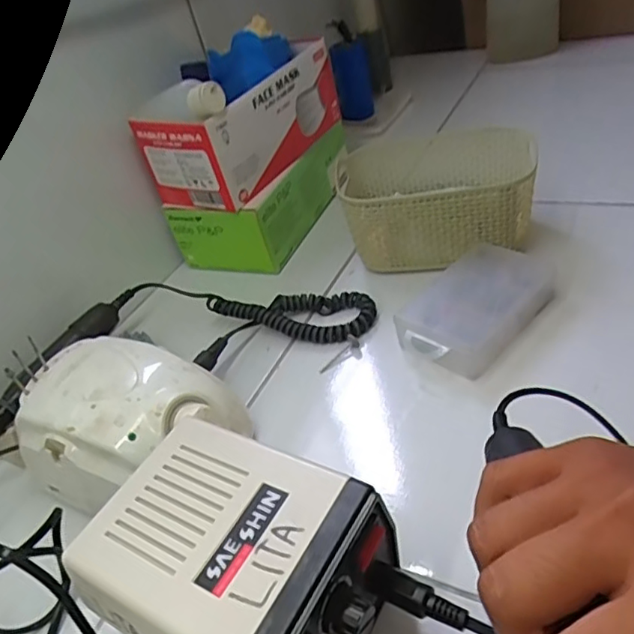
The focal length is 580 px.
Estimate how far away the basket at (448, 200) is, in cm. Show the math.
Edges: (336, 192), (538, 165)
Physical span ≈ 19.3 cm
Span in the image = sqrt((538 - 336)^2 + (192 - 165)^2) = 204 px
Distance from the camera = focal length * physical span / span in the image = 580 * 19.3 / 204 = 54.9 cm
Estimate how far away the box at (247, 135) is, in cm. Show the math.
Edges: (148, 168), (338, 100)
Physical span ≈ 20.3 cm
Span in the image = sqrt((338 - 148)^2 + (168 - 100)^2) = 202 px
Distance from the camera = focal length * physical span / span in the image = 580 * 20.3 / 202 = 58.3 cm
